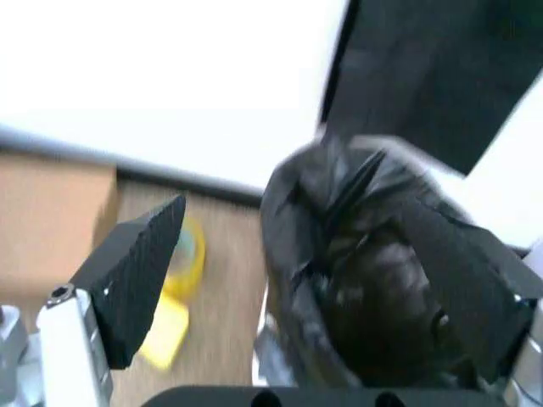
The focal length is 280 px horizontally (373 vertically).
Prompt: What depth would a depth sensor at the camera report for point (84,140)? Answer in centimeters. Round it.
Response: 60

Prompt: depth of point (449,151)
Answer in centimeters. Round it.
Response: 50

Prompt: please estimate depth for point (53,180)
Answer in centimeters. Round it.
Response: 50

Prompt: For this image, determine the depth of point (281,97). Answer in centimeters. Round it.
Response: 54

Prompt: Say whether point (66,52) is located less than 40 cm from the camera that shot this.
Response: nope

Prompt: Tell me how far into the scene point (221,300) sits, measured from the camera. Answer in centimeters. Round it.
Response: 49

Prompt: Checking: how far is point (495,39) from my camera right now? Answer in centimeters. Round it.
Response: 39

